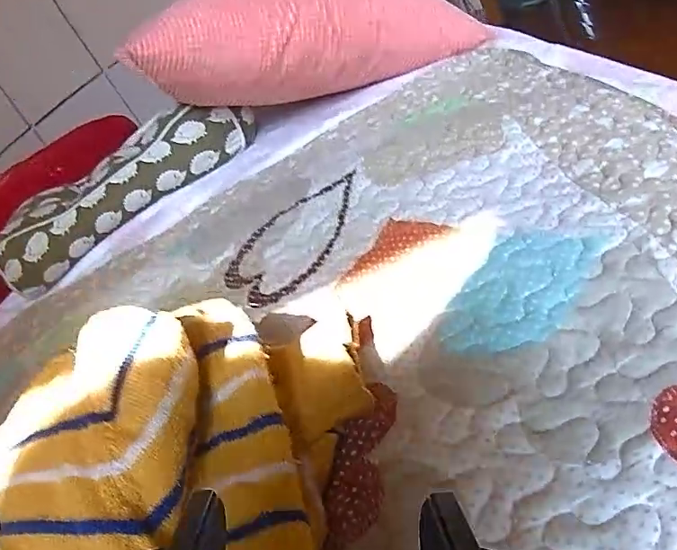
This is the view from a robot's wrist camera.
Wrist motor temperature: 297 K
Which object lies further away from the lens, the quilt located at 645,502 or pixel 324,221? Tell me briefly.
Pixel 324,221, by depth.
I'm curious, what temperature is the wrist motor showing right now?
297 K
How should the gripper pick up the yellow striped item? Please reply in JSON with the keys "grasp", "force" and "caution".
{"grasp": "pinch a raised fold of the fabric", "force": "gentle but firm enough that it doesn't slip", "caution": "avoid catching the bedding underneath"}
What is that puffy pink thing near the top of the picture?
It's a pink pillow.
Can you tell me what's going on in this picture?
A crumpled yellow cloth with blue and white stripes lies on a patchwork quilt in patches of bright sunlight, with a pink pillow, a green patterned cushion and something red behind it.
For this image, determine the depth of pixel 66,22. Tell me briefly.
Somewhere near 187.8 centimetres.
